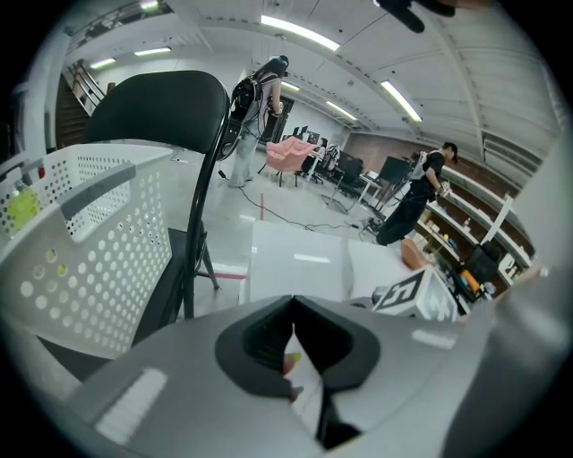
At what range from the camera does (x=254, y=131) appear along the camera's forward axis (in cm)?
120.2

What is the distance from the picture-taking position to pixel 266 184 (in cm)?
201.9

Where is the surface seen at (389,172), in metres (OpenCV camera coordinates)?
(2.767, -1.582, 3.124)

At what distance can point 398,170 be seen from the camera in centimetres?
286.2

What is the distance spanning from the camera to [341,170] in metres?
2.076

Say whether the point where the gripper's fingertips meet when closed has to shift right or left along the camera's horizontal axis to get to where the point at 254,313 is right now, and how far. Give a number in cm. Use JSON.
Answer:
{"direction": "left", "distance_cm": 3.0}

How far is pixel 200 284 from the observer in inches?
21.85

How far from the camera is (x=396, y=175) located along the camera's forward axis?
2.943 m

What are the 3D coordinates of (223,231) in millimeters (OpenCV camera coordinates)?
(-490, 21, 914)

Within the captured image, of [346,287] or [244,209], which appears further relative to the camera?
[244,209]

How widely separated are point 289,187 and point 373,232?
5.309 feet

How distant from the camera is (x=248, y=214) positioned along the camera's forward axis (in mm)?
1204

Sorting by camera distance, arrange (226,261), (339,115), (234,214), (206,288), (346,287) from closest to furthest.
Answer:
(346,287)
(206,288)
(226,261)
(234,214)
(339,115)

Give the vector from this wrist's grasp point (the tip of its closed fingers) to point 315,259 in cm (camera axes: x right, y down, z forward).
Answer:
(5.9, 3.4, 25.3)

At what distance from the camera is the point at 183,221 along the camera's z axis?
834mm

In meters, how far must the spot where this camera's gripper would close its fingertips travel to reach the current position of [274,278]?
0.171

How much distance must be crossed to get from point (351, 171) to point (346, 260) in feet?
7.913

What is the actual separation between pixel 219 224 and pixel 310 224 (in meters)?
0.915

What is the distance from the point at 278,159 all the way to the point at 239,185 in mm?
801

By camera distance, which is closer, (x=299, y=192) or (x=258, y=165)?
(x=299, y=192)

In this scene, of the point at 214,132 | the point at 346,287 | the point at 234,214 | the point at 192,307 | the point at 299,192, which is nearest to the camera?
the point at 214,132

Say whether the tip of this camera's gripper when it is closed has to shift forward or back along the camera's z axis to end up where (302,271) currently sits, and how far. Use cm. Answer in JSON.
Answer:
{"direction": "forward", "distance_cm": 20.1}

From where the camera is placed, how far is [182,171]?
142.7 cm

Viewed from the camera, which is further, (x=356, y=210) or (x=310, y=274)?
(x=356, y=210)

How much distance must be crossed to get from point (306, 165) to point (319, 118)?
267.6 cm

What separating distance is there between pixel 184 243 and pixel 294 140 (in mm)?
2758

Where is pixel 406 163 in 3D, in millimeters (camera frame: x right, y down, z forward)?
(2976, -1695, 2658)
